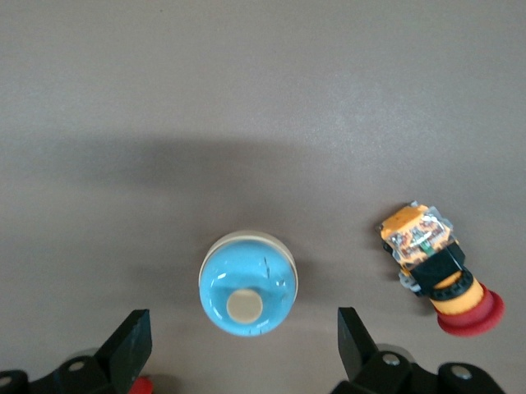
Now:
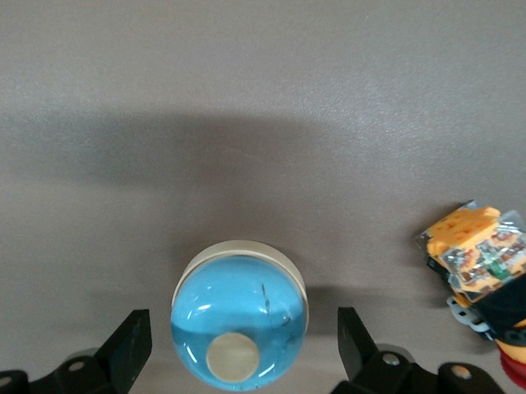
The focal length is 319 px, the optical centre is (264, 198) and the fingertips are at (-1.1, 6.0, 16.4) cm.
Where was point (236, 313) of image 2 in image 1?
[246, 277]
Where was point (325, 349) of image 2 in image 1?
[308, 311]
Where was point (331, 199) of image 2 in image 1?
[314, 201]
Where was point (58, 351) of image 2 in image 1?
[102, 314]
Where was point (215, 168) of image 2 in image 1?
[230, 178]
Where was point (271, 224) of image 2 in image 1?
[270, 218]
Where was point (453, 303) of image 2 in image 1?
[401, 275]
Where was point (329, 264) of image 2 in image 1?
[312, 247]
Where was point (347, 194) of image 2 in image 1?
[325, 196]
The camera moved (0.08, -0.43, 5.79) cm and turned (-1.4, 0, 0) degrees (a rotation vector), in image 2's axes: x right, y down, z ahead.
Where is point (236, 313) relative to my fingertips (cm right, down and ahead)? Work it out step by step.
Match in image 1: (246, 277)
Lens distortion: small
With the camera's turn undone = (246, 277) rotated by (1.4, 0, 0) degrees = (246, 269)
Disparity in y = 269 - 313 = -44 px
Pixels from centre = 269 - 198 = 71 px
Depth = (focal length * move down - pixels from centre * move ahead) / disparity = (319 * (-0.43) - 71 * 5.79) / (-44) = (-137.17 - 411.09) / (-44) = -548.26 / (-44) = 12.5 cm
Right of the camera = (x - centre x) * depth / focal length = (236 - 264) * 12.5 / 319 = -1.1 cm
Down from the camera = (y - centre y) * depth / focal length = (313 - 198) * 12.5 / 319 = 4.5 cm
From the fingertips = (right, down, depth) - fingertips = (-1.1, 4.5, 12.5) - (-1.1, 6.0, 16.4) = (0.0, -1.5, -3.9) cm
Would the fingertips close on that exact spot? no
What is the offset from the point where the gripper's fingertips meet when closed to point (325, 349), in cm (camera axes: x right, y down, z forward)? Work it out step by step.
Match in image 1: (308, 311)
Lens distortion: small
With the camera's turn undone = (308, 311) rotated by (1.4, 0, 0) degrees = (308, 302)
Disparity in y = 302 - 349 = -47 px
Pixels from centre = 302 - 198 = 104 px
Depth = (focal length * move down - pixels from centre * move ahead) / disparity = (319 * (-0.43) - 104 * 5.79) / (-47) = (-137.17 - 602.16) / (-47) = -739.33 / (-47) = 15.7 cm
Right of the camera = (x - centre x) * depth / focal length = (325 - 264) * 15.7 / 319 = 3.0 cm
Down from the camera = (y - centre y) * depth / focal length = (349 - 198) * 15.7 / 319 = 7.4 cm
From the fingertips = (right, down, depth) - fingertips = (3.0, 7.4, 15.7) - (-1.1, 6.0, 16.4) = (4.1, 1.4, -0.7) cm
Would the fingertips close on that exact spot? maybe
